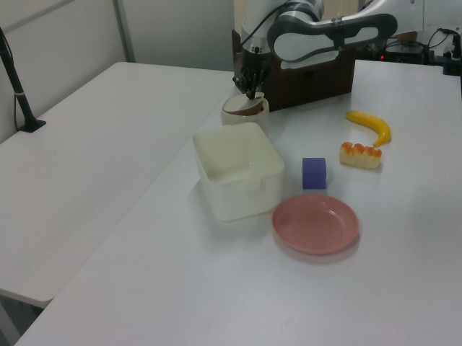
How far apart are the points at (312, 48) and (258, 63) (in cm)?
20.5
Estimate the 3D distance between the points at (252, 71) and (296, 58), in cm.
21.6
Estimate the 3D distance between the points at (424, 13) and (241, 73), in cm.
45.8
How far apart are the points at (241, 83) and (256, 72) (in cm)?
5.2
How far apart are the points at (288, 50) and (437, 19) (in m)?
0.292
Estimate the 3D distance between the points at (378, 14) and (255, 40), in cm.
29.0
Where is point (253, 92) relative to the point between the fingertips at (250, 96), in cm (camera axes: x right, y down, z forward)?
0.9, -0.8, -2.4
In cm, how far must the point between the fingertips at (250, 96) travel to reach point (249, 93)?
2.9
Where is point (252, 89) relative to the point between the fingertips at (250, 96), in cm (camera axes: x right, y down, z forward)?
0.4, -1.2, -4.4
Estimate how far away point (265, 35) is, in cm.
103.1
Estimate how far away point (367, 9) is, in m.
0.879
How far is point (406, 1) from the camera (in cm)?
85.7
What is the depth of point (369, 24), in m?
0.871
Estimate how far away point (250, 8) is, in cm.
98.6
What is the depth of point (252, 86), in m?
1.194
